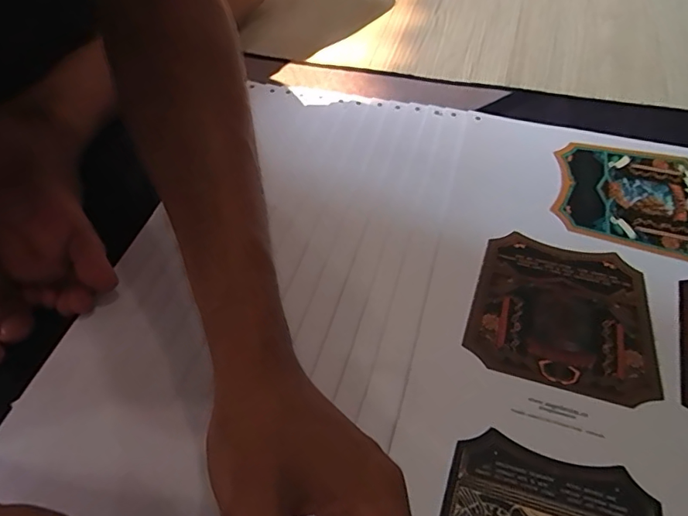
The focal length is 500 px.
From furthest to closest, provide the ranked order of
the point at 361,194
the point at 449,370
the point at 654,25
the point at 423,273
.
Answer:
1. the point at 654,25
2. the point at 361,194
3. the point at 423,273
4. the point at 449,370

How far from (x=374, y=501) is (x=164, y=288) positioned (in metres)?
0.242

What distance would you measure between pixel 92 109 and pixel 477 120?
1.232 ft

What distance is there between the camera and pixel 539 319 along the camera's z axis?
1.182 ft

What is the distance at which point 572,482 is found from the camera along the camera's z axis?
0.966 feet

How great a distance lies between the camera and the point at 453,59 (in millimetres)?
590

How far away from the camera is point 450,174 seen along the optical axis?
454mm

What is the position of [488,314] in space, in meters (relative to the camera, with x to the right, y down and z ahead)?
(0.104, 0.041, 0.362)

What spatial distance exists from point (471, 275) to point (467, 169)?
125 mm

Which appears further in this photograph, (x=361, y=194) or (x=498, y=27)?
(x=498, y=27)

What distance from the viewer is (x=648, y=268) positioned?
0.386m

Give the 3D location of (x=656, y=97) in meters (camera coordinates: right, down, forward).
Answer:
(0.321, -0.165, 0.526)

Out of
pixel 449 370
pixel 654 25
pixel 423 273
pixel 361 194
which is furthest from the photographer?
pixel 654 25

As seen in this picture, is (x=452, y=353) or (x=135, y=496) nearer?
(x=135, y=496)

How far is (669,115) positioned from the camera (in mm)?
511

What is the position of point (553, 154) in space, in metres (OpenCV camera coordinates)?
(0.194, -0.096, 0.470)

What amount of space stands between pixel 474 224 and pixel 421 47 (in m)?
0.301

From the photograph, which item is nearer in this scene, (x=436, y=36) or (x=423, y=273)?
(x=423, y=273)

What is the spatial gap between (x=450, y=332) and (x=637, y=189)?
227 mm

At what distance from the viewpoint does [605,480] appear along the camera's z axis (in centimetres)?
29.5

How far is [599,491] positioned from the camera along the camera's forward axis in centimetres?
29.1

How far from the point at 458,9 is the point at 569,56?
6.59 inches

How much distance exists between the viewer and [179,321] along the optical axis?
36.6cm
